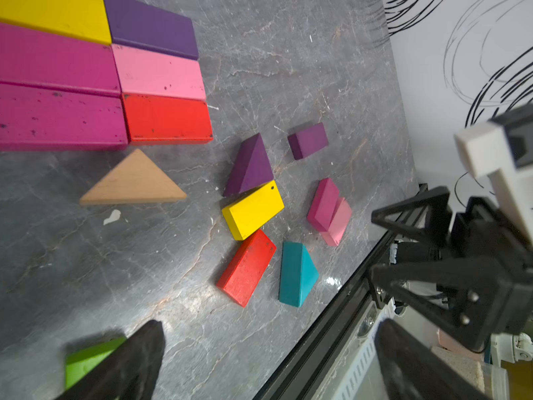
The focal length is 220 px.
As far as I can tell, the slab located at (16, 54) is 114 mm from the camera.
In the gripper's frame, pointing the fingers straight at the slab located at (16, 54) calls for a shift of 129 mm left and 100 mm up.
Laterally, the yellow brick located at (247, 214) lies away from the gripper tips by 19 mm left.
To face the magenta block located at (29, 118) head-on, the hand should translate 123 mm left and 72 mm up.
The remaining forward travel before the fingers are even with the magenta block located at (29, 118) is 59 mm.
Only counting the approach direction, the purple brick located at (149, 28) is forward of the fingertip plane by 131 mm.
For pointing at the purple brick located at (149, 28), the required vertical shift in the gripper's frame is up.
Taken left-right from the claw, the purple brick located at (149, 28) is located 84 mm left.
